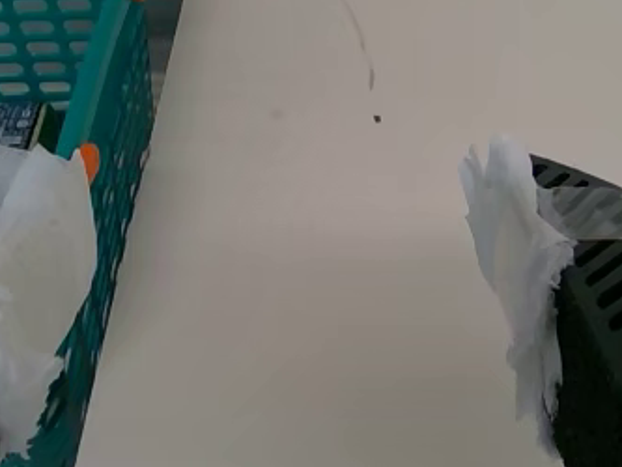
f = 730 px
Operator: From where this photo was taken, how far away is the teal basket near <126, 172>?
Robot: Approximately 37 cm.
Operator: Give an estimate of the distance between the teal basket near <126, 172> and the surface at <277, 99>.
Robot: They're about 10 cm apart.
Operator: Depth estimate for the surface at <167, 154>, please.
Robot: I'd say 40 cm.
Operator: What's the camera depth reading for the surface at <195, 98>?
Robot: It's roughly 42 cm from the lens.
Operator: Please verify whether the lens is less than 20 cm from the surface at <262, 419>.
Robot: No
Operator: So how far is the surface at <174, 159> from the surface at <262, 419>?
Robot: I'd say 16 cm.
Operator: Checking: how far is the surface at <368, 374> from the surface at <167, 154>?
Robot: It comes to 17 cm.
